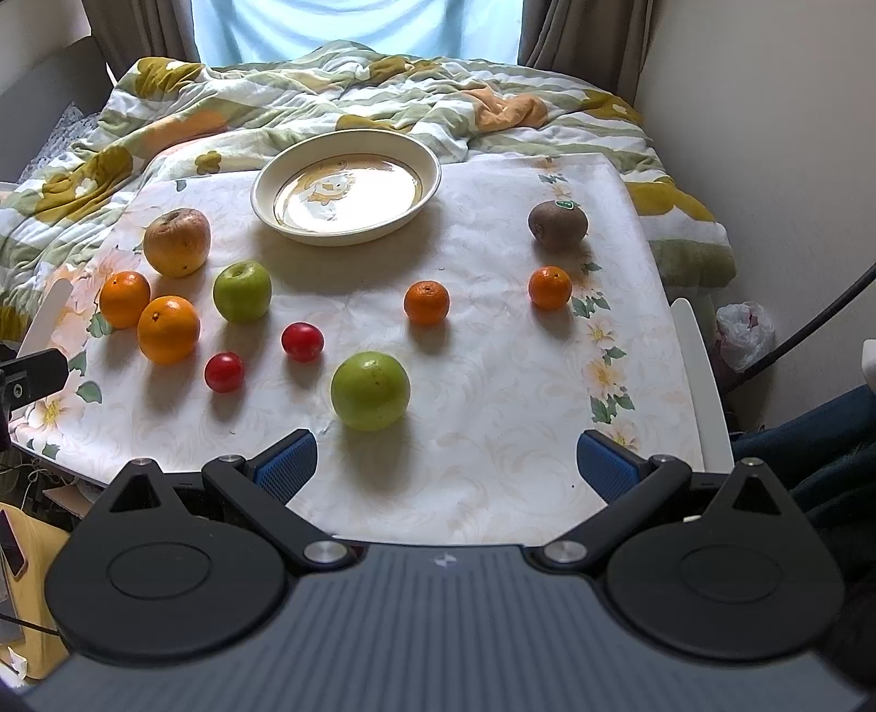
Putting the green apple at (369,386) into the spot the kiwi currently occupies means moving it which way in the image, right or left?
Right
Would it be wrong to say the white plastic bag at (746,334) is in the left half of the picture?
Yes
